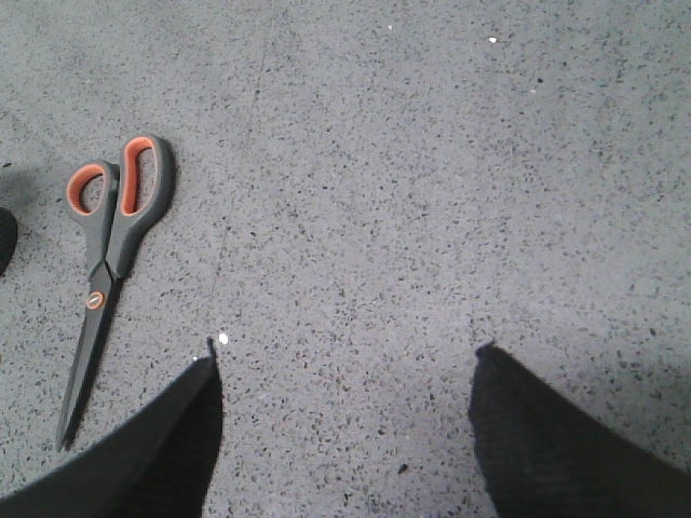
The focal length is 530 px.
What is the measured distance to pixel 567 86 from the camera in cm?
29.4

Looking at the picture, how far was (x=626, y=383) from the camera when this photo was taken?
0.217 metres

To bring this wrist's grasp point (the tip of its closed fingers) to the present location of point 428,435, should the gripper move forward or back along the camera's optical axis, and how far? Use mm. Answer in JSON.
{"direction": "forward", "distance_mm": 112}

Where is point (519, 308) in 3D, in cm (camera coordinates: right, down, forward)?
(7.8, 2.8, 24.4)

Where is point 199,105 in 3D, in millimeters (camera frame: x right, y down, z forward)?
(-106, -101, 376)

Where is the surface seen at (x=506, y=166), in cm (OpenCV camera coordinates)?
(8.3, -4.3, 28.1)

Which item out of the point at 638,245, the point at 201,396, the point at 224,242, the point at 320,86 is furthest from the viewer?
the point at 320,86

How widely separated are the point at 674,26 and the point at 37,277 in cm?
40.6

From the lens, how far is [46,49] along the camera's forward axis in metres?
0.469

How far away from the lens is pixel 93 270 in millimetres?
318

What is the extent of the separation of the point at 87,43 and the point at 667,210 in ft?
1.483

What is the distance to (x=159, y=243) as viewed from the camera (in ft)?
1.066

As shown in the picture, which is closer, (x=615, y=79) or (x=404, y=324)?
(x=404, y=324)

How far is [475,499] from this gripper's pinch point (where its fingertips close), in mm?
128

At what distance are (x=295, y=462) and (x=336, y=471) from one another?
0.065 ft

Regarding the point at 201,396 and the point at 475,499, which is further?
the point at 475,499

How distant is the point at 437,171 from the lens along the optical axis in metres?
0.292

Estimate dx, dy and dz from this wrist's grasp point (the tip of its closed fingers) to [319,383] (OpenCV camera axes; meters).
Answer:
(-0.015, 0.033, 0.137)

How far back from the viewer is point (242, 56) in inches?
15.27

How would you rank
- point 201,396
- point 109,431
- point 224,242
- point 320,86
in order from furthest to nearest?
point 320,86, point 224,242, point 109,431, point 201,396

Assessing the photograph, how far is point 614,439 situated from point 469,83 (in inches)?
10.63

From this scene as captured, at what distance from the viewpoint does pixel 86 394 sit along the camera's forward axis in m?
0.288

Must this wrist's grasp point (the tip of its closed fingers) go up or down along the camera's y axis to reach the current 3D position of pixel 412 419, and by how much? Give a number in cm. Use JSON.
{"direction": "down", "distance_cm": 4.4}

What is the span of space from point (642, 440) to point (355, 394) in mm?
118

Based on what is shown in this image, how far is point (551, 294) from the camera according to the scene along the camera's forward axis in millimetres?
242

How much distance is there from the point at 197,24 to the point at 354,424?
33.9 centimetres

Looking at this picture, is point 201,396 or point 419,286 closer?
point 201,396
